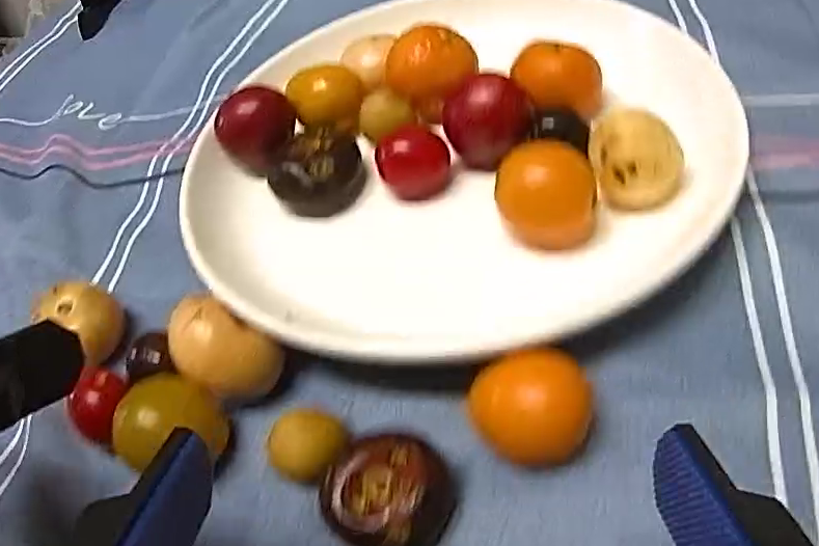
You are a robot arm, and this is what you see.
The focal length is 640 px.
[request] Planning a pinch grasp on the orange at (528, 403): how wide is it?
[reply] 4 centimetres
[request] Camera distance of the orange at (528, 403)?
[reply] 18 centimetres
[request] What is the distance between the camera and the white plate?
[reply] 26 centimetres
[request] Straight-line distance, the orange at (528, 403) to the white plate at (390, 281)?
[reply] 9 centimetres
